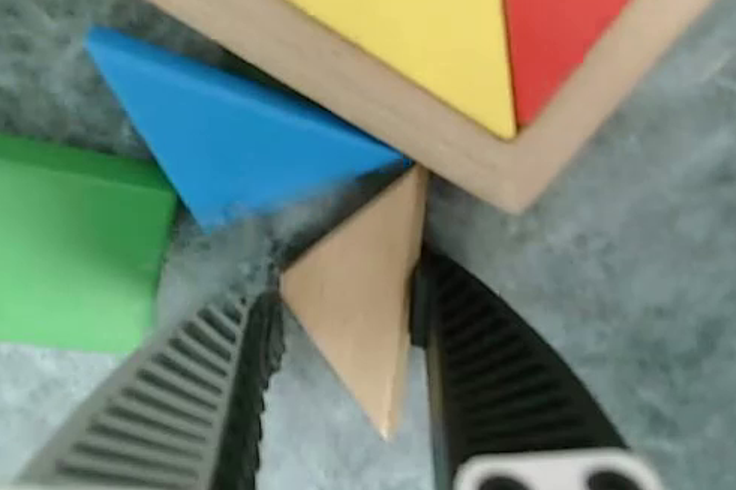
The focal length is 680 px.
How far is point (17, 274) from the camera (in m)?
0.099
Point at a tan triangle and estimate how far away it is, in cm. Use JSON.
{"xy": [357, 312], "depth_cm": 11.1}
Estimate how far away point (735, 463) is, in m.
0.143
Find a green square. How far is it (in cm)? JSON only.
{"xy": [36, 236], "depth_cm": 9.7}
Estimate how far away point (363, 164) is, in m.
0.097
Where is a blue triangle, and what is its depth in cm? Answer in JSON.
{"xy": [236, 129], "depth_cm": 9.3}
